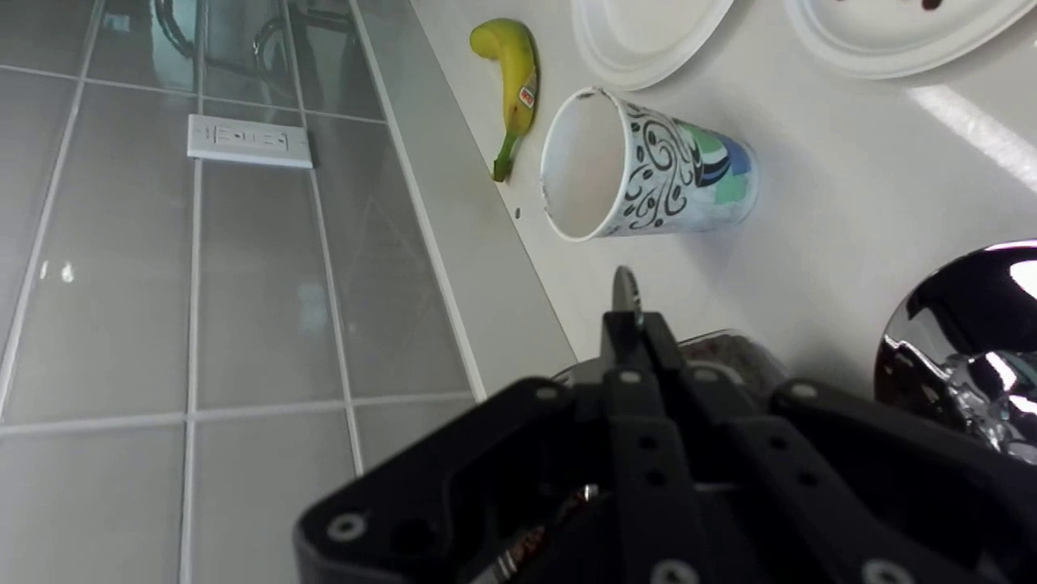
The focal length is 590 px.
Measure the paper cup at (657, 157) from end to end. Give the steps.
Actual span ≈ 12.8 cm
Edge pixels: (541, 168), (749, 150)
Apparent span = √((749 − 541)² + (168 − 150)²) = 209 px
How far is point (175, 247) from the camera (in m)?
0.489
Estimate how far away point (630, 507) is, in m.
0.081
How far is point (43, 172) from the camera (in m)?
0.497
